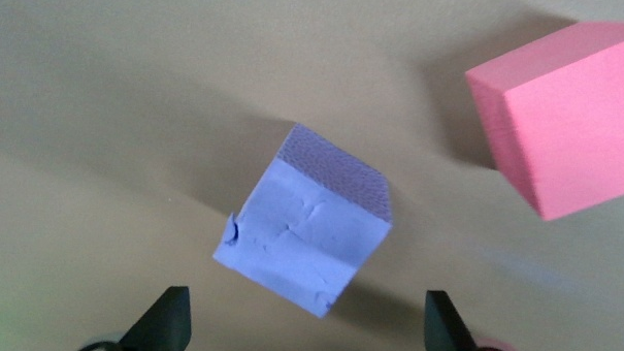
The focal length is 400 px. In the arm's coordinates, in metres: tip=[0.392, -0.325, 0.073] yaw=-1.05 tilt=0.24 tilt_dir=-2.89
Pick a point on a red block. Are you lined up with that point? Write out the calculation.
Red block: pixel (579, 129)
Spot straight below the gripper: (313, 278)
Gap right in the picture ≈ 0.106 m
Gap up in the picture ≈ 0.072 m
Picture right, in the arm's axes = (cos(yaw), sin(yaw)) = (cos(-1.05), sin(-1.05)) = (0.498, -0.867)
Picture up, in the arm's axes = (-sin(yaw), cos(yaw)) = (0.867, 0.498)
Move = gap right × picture right + gap up × picture up = 0.106 × (0.498, -0.867) + 0.072 × (0.867, 0.498) = (0.115, -0.056) m
Target = tip + move = (0.392, -0.325) + (0.115, -0.056) = (0.507, -0.381) m
Distance to move = √(0.115² + (-0.056)²) = 0.128 m
Lined up (within 0.02 m)? 0.128 ≥ 0.02, so no
